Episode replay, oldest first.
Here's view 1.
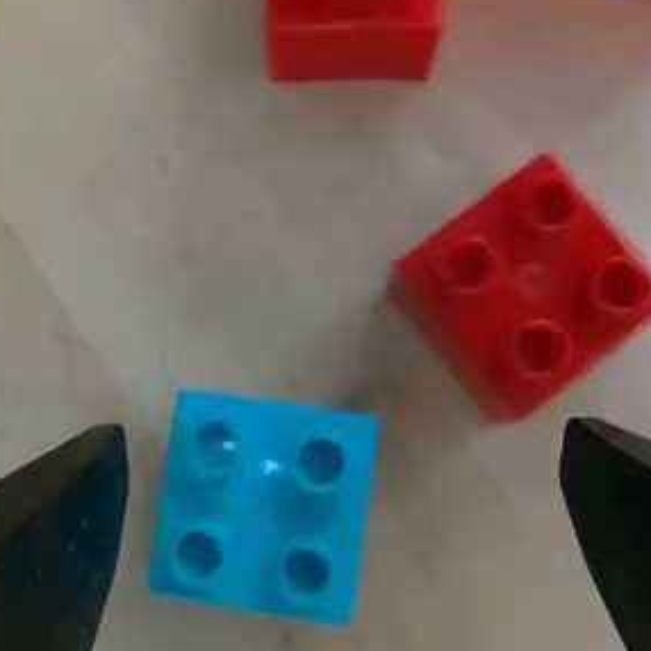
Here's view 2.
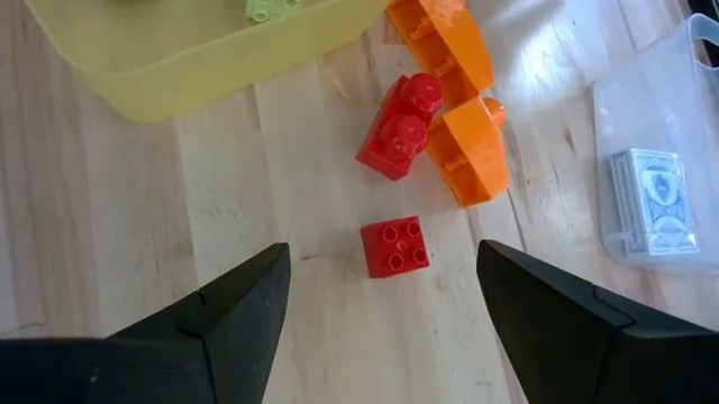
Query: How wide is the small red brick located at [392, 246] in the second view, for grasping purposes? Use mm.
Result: approximately 35mm
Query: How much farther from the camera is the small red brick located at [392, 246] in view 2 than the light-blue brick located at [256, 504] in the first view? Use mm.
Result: 103mm
